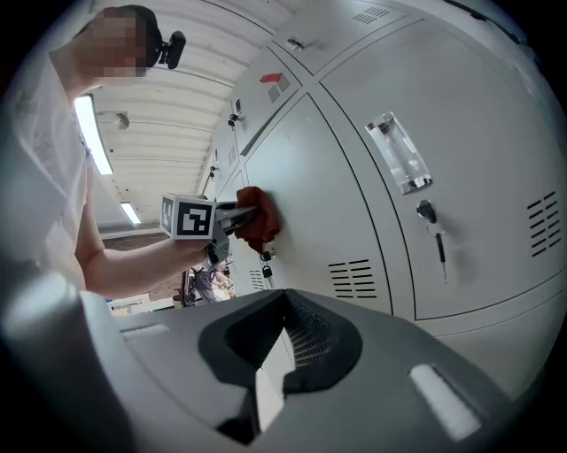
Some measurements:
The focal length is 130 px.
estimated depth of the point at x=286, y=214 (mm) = 269
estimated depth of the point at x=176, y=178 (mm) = 2315
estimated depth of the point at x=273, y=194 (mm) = 294
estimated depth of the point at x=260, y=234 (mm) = 295
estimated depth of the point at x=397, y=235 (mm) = 134
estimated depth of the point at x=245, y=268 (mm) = 432
